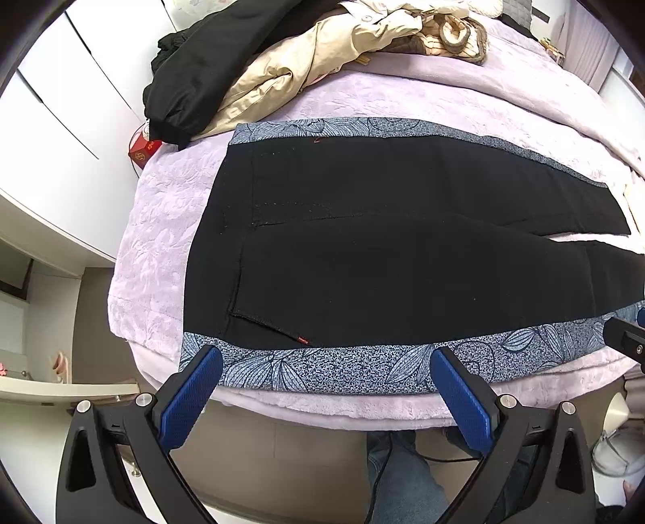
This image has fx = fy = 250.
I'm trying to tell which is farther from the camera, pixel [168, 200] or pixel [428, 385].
pixel [168, 200]

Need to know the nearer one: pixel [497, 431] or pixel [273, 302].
pixel [497, 431]

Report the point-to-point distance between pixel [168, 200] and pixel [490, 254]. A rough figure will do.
444 mm

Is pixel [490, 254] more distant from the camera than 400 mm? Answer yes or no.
no

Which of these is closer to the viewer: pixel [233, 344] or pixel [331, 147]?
pixel [233, 344]

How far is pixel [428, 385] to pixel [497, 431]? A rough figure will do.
160 mm

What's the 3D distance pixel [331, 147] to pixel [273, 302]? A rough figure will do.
217 mm

